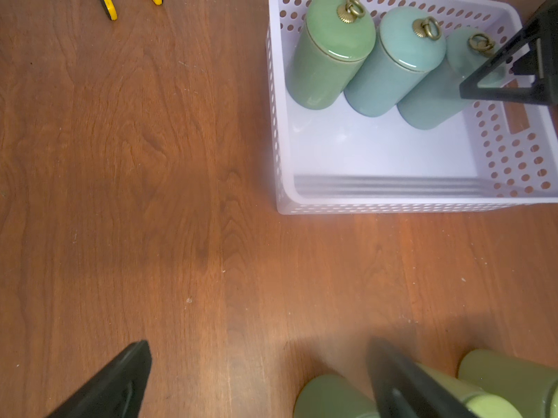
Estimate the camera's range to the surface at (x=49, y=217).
~0.222 m
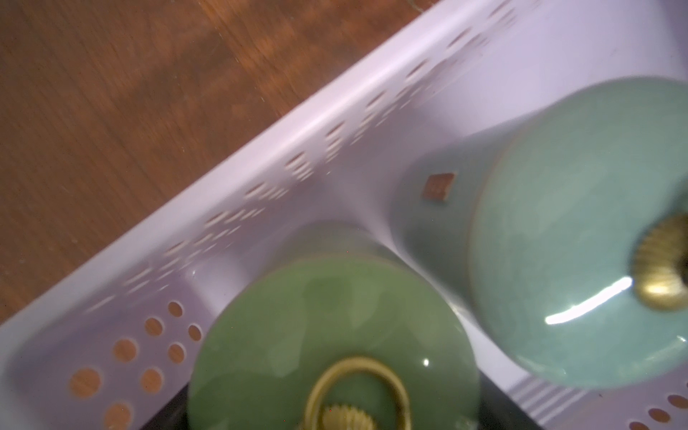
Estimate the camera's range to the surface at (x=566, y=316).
~0.062 m
